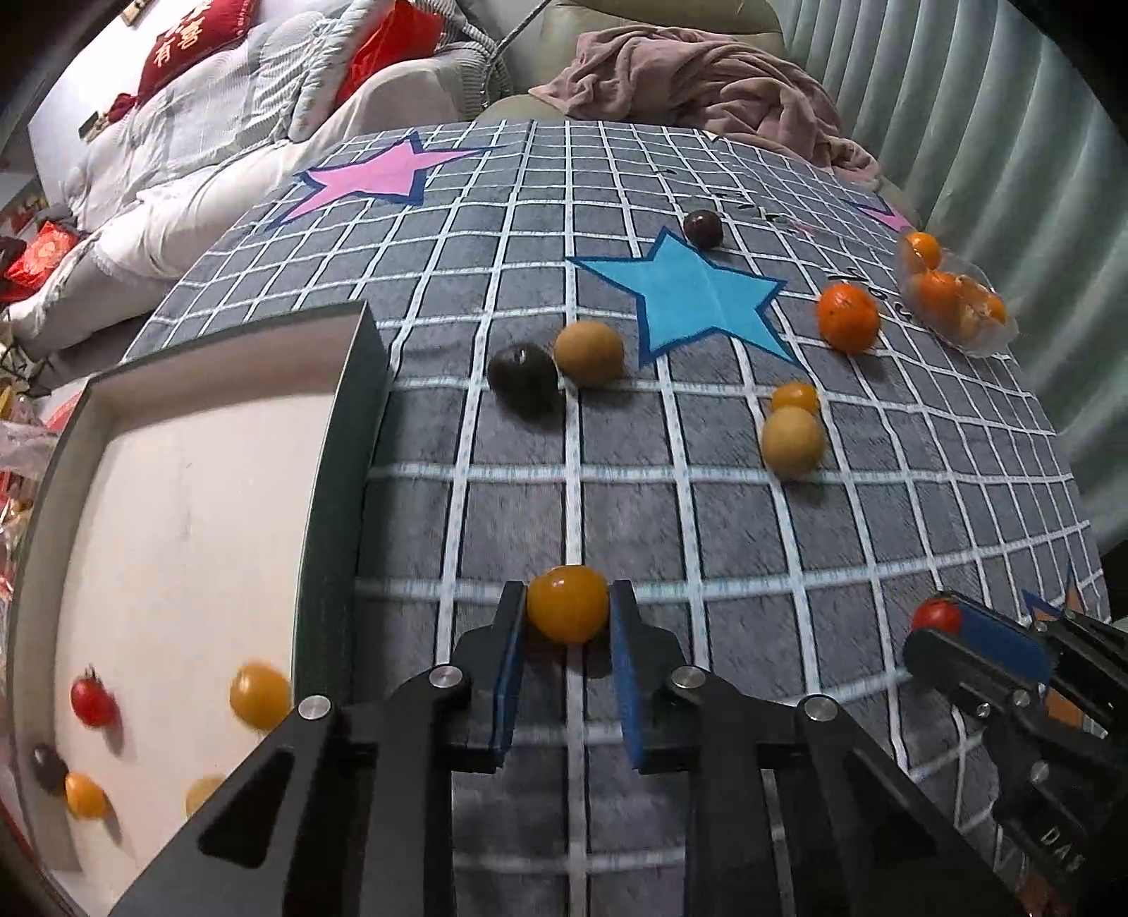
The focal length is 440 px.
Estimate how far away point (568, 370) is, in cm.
16.3
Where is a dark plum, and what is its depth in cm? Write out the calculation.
Position in the image: (524, 374)
Endpoints: (507, 346), (544, 421)
Size in the image = √((544 - 507)² + (421 - 346)²) = 84 px
Physical size ≈ 3.2 cm
Distance from the camera = focal length · physical size / size in the image = 440 · 3.2 / 84 = 16.8 cm
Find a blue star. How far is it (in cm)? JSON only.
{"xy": [695, 300], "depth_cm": 20.6}
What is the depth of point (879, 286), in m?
0.250
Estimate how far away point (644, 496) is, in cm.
14.9
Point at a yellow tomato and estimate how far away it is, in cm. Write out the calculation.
Position in the image: (568, 604)
Endpoints: (568, 564), (568, 645)
Size in the image = 645 - 564 = 81 px
Physical size ≈ 2.2 cm
Distance from the camera = focal length · physical size / size in the image = 440 · 2.2 / 81 = 12.0 cm
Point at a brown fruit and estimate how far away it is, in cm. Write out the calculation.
Position in the image: (589, 353)
Endpoints: (589, 320), (589, 388)
Size in the image = 388 - 320 = 68 px
Physical size ≈ 2.7 cm
Distance from the camera = focal length · physical size / size in the image = 440 · 2.7 / 68 = 17.5 cm
